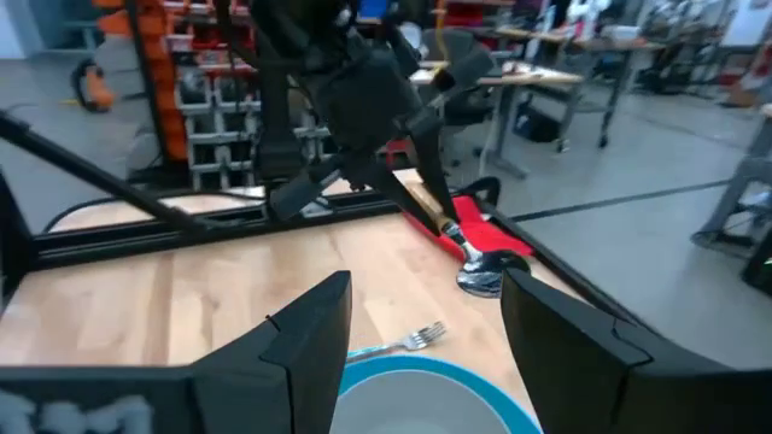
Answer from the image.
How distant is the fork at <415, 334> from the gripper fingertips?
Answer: roughly 38.2 cm
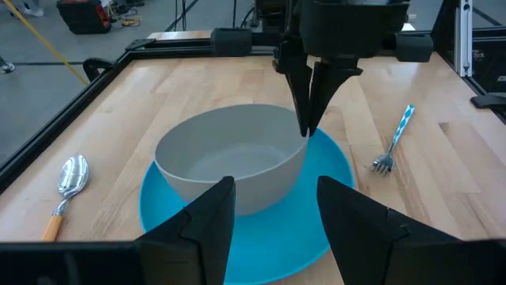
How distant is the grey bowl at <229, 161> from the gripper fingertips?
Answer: roughly 23.0 cm
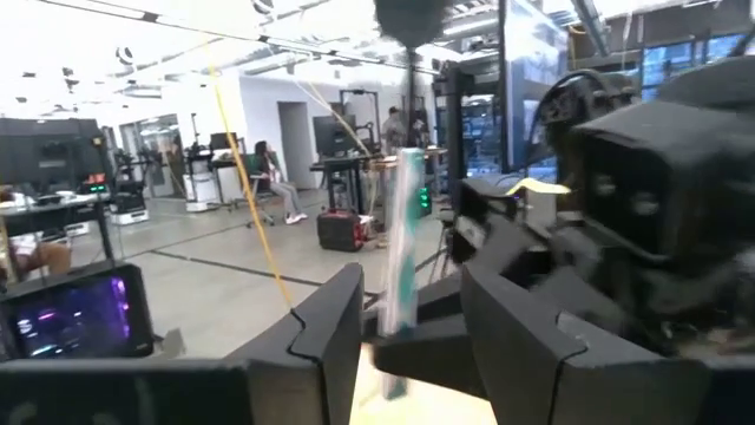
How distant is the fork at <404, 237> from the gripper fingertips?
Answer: roughly 2.5 cm
